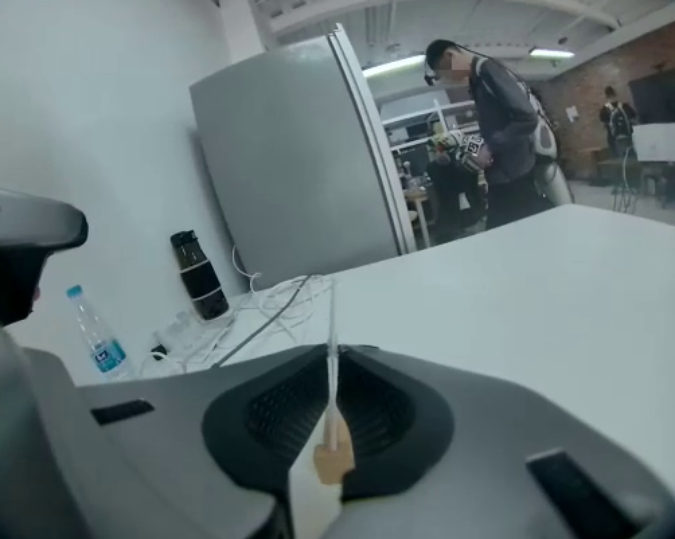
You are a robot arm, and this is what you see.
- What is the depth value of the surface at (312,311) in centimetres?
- 43.3 cm
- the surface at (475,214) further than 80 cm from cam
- Yep
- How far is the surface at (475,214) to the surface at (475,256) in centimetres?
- 191.7 cm
